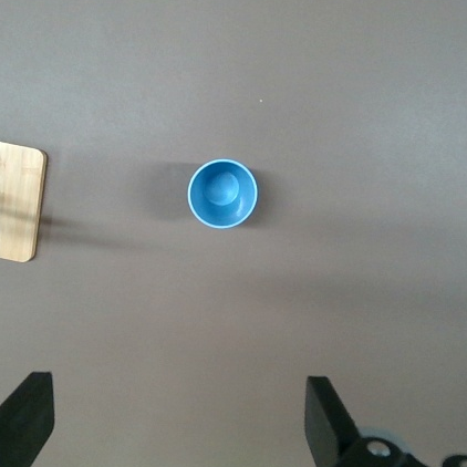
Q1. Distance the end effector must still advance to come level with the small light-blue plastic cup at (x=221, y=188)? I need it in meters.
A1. 0.425m

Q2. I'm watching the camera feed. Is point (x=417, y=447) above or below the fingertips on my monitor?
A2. below

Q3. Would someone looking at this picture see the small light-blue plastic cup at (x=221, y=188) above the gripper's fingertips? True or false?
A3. true

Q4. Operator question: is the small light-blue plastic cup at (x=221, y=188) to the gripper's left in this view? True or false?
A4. false

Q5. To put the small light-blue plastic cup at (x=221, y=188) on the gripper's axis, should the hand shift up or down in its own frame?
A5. up

